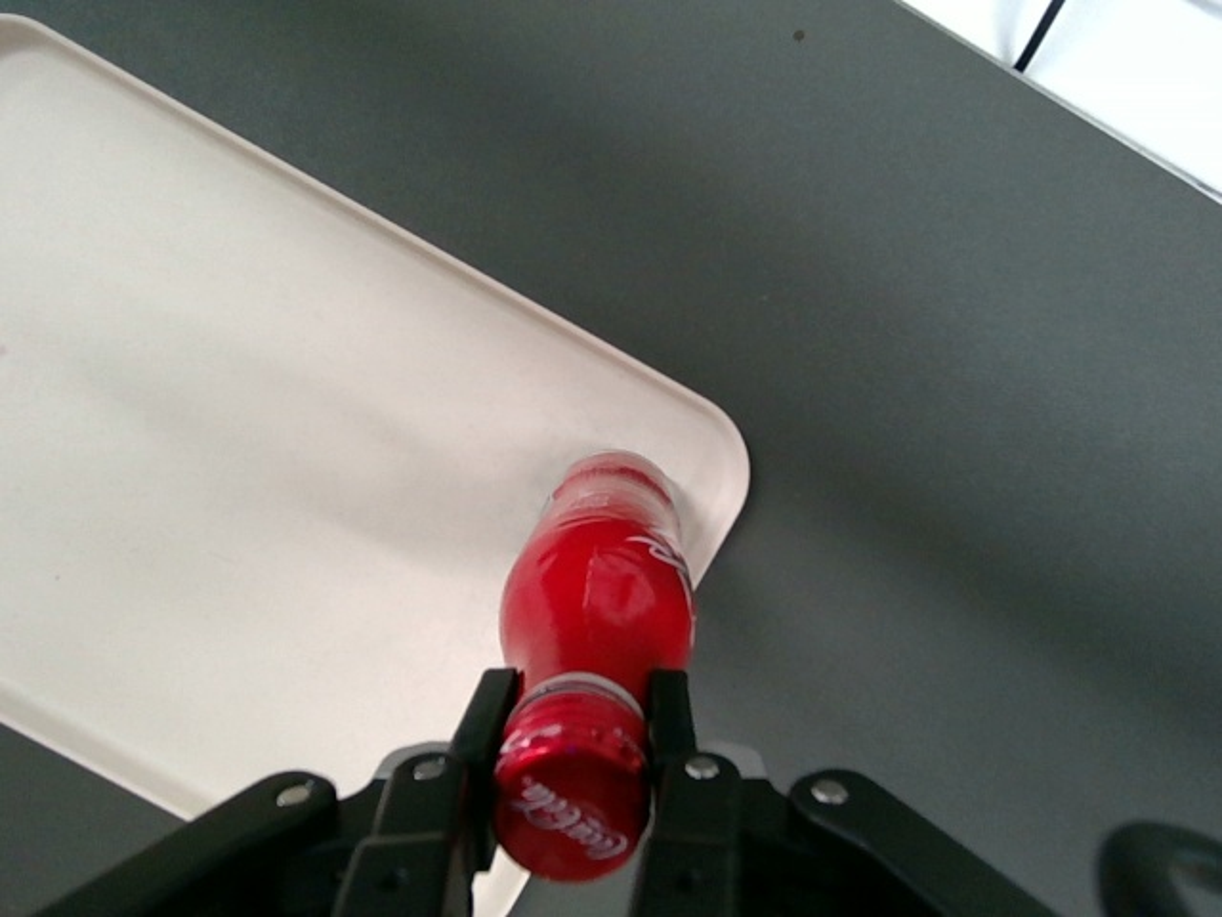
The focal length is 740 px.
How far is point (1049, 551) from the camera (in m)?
0.324
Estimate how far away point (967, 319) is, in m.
0.321
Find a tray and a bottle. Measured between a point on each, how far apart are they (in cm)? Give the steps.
Tray: at (291, 434), depth ≈ 31.6 cm
Bottle: at (596, 606), depth ≈ 15.6 cm
Offset across the image ≈ 14.3 cm
Depth offset = 31.6 - 15.6 = 16.0 cm
Straight-line distance = √(offset across the image² + depth offset²) = √(14.3² + 16.0²) = 21.5 cm
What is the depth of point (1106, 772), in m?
0.328
